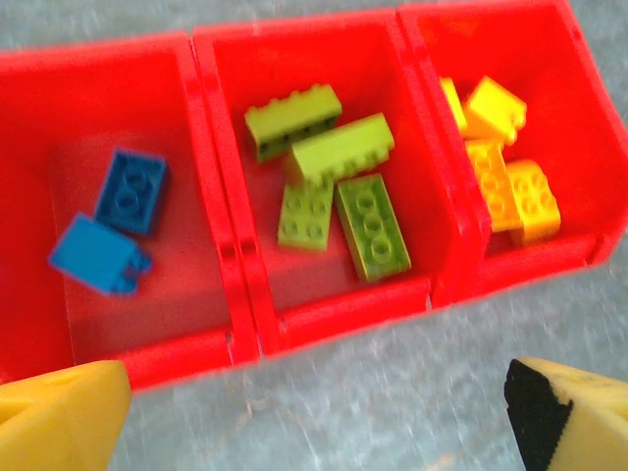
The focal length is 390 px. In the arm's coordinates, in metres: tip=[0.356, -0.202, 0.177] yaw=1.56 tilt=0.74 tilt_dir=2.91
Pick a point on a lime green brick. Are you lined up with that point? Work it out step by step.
Lime green brick: at (378, 249)
Going straight down, the gripper lands at: (272, 357)
Error right in the image ≈ 0.069 m
Error up in the image ≈ 0.067 m
Image right, in the arm's axes = (cos(yaw), sin(yaw)) = (cos(1.56), sin(1.56)) = (0.011, 1.000)
Image up, in the arm's axes = (-sin(yaw), cos(yaw)) = (-1.000, 0.011)
Move = error right × image right + error up × image up = 0.069 × (0.011, 1.000) + 0.067 × (-1.000, 0.011) = (-0.066, 0.070) m
New position = tip + move = (0.356, -0.202) + (-0.066, 0.070) = (0.290, -0.132) m
Length of the move = √((-0.066)² + 0.070²) = 0.096 m
Lined up (within 0.02 m)? 0.096 ≥ 0.02, so no
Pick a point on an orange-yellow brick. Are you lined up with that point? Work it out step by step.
Orange-yellow brick: at (537, 206)
Going straight down, the gripper lands at: (272, 357)
Error right in the image ≈ 0.189 m
Error up in the image ≈ 0.101 m
Image right, in the arm's axes = (cos(yaw), sin(yaw)) = (cos(1.56), sin(1.56)) = (0.011, 1.000)
Image up, in the arm's axes = (-sin(yaw), cos(yaw)) = (-1.000, 0.011)
Move = error right × image right + error up × image up = 0.189 × (0.011, 1.000) + 0.101 × (-1.000, 0.011) = (-0.099, 0.190) m
New position = tip + move = (0.356, -0.202) + (-0.099, 0.190) = (0.257, -0.012) m
Length of the move = √((-0.099)² + 0.190²) = 0.214 m
Lined up (within 0.02 m)? 0.214 ≥ 0.02, so no
